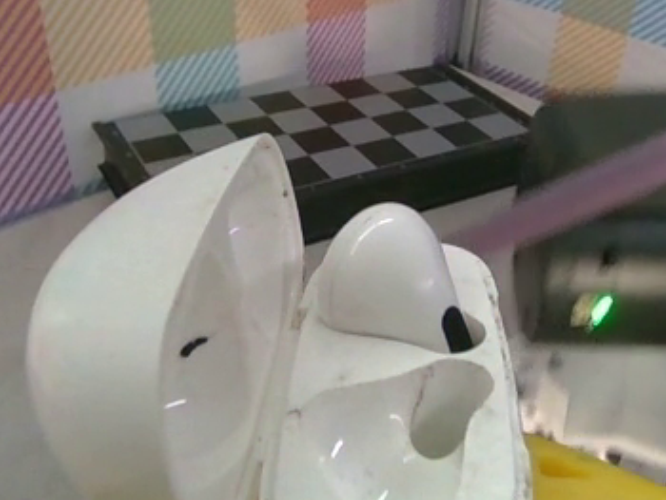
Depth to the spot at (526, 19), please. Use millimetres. About 867 millimeters.
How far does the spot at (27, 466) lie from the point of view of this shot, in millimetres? About 405 millimeters.
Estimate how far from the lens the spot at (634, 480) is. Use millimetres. About 72 millimeters.
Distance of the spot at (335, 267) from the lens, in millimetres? About 72 millimeters.
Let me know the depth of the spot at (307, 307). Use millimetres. About 76 millimeters.
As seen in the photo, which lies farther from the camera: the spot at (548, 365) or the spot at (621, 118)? The spot at (548, 365).
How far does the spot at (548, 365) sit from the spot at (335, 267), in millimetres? About 227 millimeters.
